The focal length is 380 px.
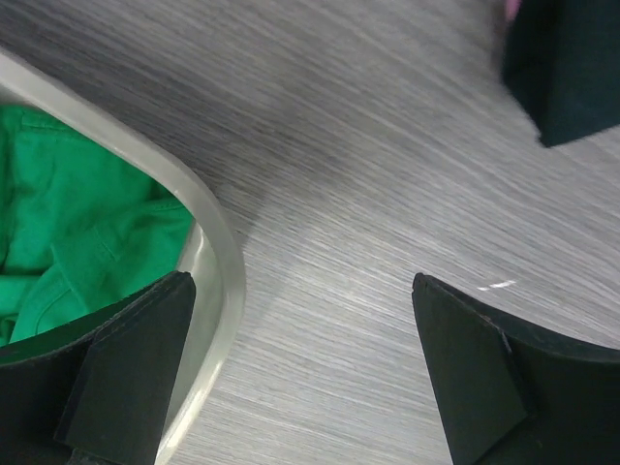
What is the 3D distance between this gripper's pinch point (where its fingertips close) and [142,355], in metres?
0.064

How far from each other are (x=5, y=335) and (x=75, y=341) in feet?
0.535

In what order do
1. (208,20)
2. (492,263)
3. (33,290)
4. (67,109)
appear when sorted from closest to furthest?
(67,109), (208,20), (33,290), (492,263)

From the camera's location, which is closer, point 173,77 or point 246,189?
point 173,77

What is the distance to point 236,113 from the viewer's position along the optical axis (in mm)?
179

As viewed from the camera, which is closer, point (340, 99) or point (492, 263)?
point (340, 99)

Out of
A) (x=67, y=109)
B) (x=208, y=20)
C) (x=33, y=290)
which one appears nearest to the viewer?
(x=67, y=109)

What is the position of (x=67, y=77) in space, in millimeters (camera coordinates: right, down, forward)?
(-109, -70, 168)

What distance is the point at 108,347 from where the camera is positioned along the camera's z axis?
86mm

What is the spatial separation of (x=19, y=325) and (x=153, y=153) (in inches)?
5.24

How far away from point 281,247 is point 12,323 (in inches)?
5.73

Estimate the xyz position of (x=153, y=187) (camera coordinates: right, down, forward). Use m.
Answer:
(-0.078, -0.023, 0.188)

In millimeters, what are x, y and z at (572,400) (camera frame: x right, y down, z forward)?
(42, 27, 61)

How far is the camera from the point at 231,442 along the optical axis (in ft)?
0.845

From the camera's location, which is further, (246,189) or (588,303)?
(588,303)

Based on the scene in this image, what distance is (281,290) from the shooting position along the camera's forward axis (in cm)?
21.6

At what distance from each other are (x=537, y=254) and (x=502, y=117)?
0.275 ft

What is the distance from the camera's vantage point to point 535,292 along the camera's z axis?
0.228m

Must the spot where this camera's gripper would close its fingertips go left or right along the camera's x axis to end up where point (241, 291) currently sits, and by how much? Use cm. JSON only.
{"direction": "left", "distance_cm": 2.3}

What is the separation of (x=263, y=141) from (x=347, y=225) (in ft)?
0.200

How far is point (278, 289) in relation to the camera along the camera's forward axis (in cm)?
21.5

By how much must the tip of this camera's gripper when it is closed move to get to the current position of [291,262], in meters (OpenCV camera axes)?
(-0.008, -0.003, 0.060)

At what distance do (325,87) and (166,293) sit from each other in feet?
0.381

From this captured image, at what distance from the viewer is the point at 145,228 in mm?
186

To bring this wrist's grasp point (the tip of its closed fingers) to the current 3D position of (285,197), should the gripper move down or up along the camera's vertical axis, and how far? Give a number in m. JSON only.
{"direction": "up", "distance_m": 0.037}

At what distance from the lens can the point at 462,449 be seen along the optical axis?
10.4cm

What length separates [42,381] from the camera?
6.5 centimetres
